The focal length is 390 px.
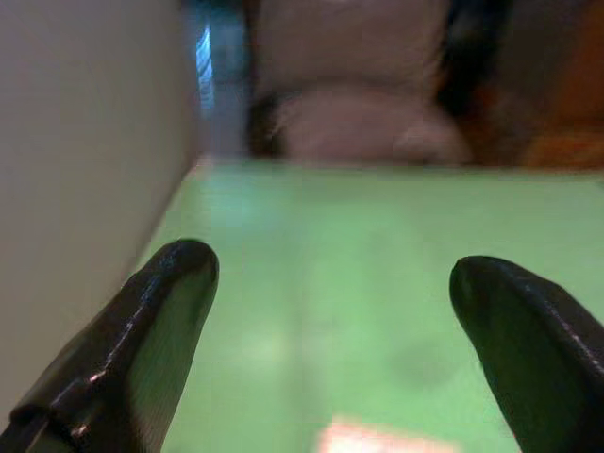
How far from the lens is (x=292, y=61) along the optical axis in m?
0.832

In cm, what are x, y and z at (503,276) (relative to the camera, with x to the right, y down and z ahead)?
(4.3, 1.0, 8.4)

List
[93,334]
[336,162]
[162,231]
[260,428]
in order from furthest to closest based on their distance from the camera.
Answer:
[336,162] → [162,231] → [260,428] → [93,334]

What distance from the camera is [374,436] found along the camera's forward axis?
0.262m

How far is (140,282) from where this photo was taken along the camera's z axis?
75 mm

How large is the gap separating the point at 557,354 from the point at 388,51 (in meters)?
0.912

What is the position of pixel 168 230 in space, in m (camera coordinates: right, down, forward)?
(-0.159, 0.003, 0.445)

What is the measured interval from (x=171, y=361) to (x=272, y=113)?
0.849 meters

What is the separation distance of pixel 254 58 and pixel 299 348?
694mm

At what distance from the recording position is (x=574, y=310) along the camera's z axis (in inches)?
2.73

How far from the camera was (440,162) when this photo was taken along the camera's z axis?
914 millimetres

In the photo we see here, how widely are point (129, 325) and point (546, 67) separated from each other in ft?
3.773

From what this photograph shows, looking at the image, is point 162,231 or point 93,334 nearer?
point 93,334

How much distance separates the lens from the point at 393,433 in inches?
10.44

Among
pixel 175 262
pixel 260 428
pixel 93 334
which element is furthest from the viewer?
pixel 260 428

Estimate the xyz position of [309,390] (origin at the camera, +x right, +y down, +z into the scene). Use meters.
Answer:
(0.002, 0.123, 0.291)

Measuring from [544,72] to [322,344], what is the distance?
975 mm

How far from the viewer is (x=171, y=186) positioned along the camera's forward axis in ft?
1.766

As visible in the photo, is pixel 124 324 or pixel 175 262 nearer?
pixel 124 324

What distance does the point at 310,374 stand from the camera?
0.993 ft

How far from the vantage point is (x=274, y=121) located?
869 millimetres

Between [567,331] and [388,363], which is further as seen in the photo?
[388,363]
